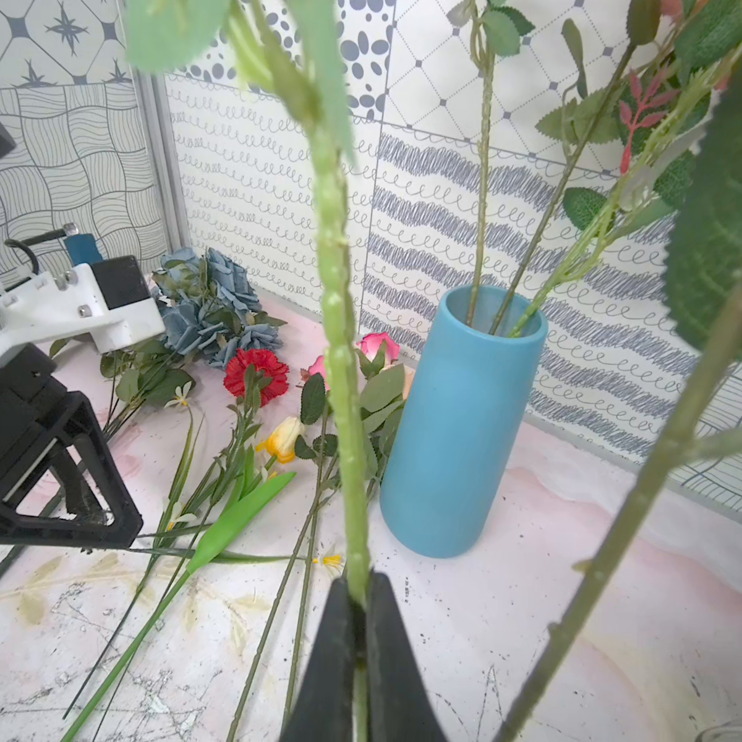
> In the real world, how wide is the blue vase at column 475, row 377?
Somewhere near 7.9 centimeters.
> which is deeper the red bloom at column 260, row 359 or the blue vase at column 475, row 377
The red bloom is the farther one.
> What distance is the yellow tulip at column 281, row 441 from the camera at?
Maybe 40.7 centimeters.
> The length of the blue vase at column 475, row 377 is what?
around 21.5 centimeters
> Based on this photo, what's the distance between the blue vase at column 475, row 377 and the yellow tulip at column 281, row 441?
Approximately 21.6 centimeters.
